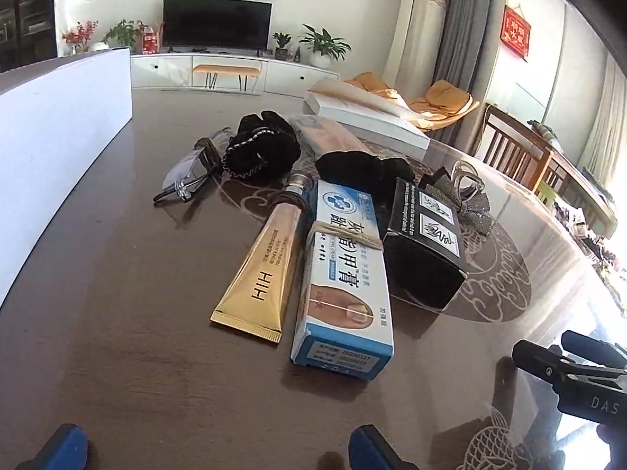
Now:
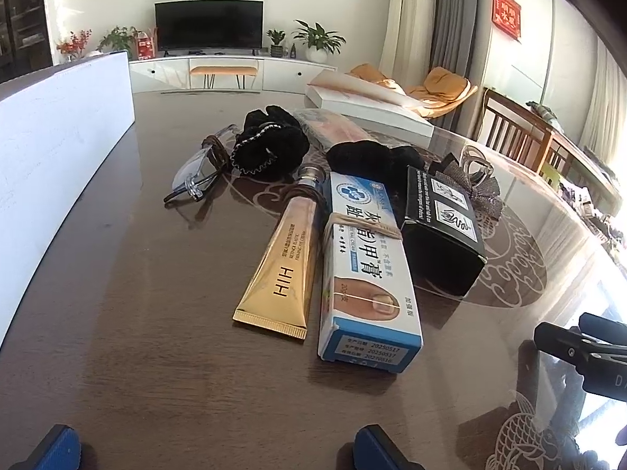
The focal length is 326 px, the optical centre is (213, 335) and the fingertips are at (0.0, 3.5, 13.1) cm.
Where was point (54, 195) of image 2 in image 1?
[47, 188]
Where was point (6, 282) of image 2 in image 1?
out of view
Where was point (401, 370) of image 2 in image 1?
[372, 377]
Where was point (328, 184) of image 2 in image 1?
[315, 192]
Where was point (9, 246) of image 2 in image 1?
[2, 235]
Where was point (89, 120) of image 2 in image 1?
[86, 115]
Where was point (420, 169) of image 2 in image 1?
[410, 182]
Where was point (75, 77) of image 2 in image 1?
[77, 72]
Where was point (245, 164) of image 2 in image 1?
[236, 168]
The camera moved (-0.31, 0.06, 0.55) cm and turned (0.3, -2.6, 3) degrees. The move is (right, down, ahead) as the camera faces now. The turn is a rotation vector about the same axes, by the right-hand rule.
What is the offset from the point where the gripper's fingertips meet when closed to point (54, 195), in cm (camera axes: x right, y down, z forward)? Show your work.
Match in image 1: (47, 188)
Lens distortion: too large to triangulate
Depth by eye ≈ 18.2 cm
Right of the camera ≈ -10.5 cm
Down from the camera ≈ -9.2 cm
Offset = (right, down, depth) - fingertips = (-10.5, -9.2, 18.2) - (0.0, 3.5, 13.1) = (-10.5, -12.7, 5.1) cm
Between the fingers? no
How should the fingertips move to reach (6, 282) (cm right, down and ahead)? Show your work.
Match in image 1: out of view, so can't triangulate
Depth by eye ≈ 14.2 cm
Right of the camera ≈ -10.7 cm
Down from the camera ≈ -2.8 cm
Offset = (right, down, depth) - fingertips = (-10.7, -2.8, 14.2) - (0.0, 3.5, 13.1) = (-10.7, -6.3, 1.1) cm
Between the fingers? no
